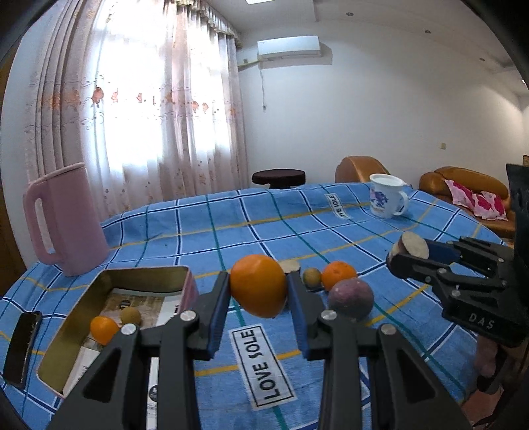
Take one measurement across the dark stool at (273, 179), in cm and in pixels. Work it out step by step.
Physical span ~ 59.5 cm
Edge pixels: (251, 179), (305, 179)
Span in pixels = 305 - 251 = 54 px
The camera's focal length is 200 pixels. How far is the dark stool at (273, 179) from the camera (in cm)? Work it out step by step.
Distance from the camera = focal length * physical span / span in pixels = 200 * 59.5 / 54 = 220.4 cm
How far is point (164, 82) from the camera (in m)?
1.06
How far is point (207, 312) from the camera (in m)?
0.08
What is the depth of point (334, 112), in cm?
210.1
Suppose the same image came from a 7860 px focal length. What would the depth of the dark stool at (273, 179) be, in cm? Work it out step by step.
Distance from the camera = focal length * physical span / span in pixels = 7860 * 59.5 / 54 = 8660.6 cm
